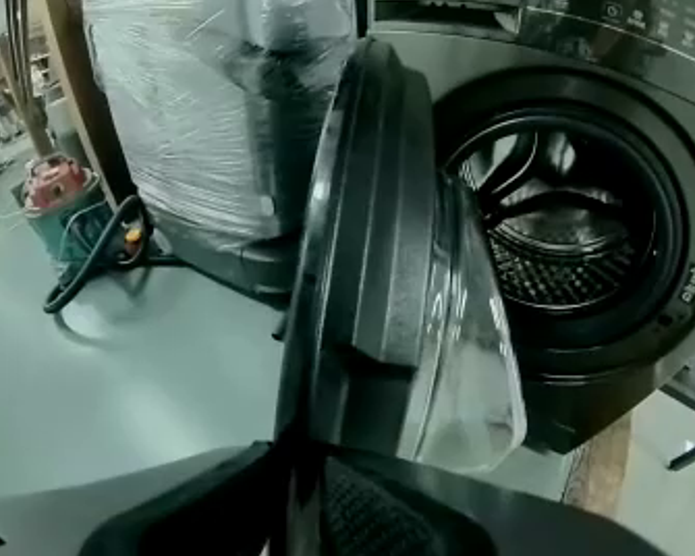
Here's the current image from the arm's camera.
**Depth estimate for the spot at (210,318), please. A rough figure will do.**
0.91 m.

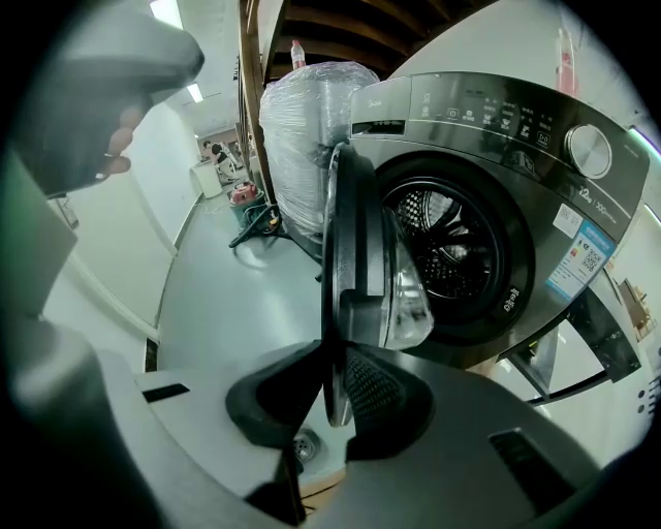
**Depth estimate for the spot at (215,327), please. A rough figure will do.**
0.77 m.

